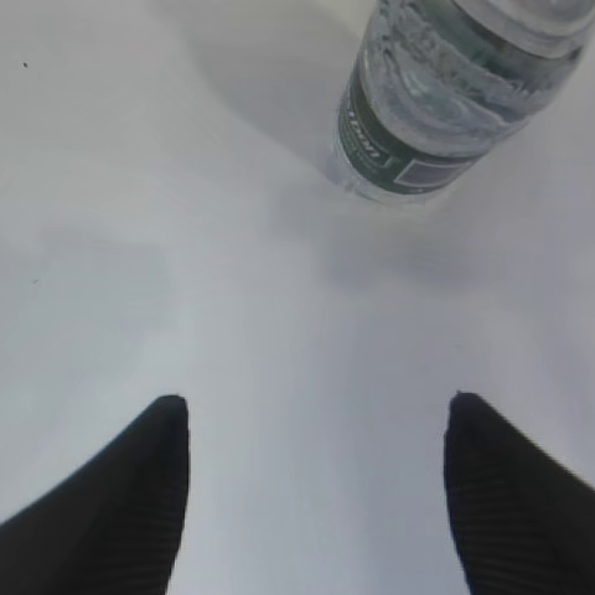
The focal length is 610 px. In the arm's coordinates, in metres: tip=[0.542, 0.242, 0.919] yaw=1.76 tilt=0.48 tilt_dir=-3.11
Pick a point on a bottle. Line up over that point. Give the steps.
Bottle: at (450, 77)
Spot straight below the gripper: (285, 385)
Error right in the picture ≈ 0.036 m
Error up in the picture ≈ 0.086 m
Picture right, in the arm's axes = (cos(yaw), sin(yaw)) = (cos(1.76), sin(1.76)) = (-0.188, 0.982)
Picture up, in the arm's axes = (-sin(yaw), cos(yaw)) = (-0.982, -0.188)
Move = error right * picture right + error up * picture up = 0.036 * (-0.188, 0.982) + 0.086 * (-0.982, -0.188) = (-0.091, 0.019) m
Target = tip + move = (0.542, 0.242) + (-0.091, 0.019) = (0.451, 0.261) m
Distance to move = sqrt((-0.091)^2 + 0.019^2) = 0.093 m
Already lined up (within 0.02 m)? 0.093 >= 0.02, so no
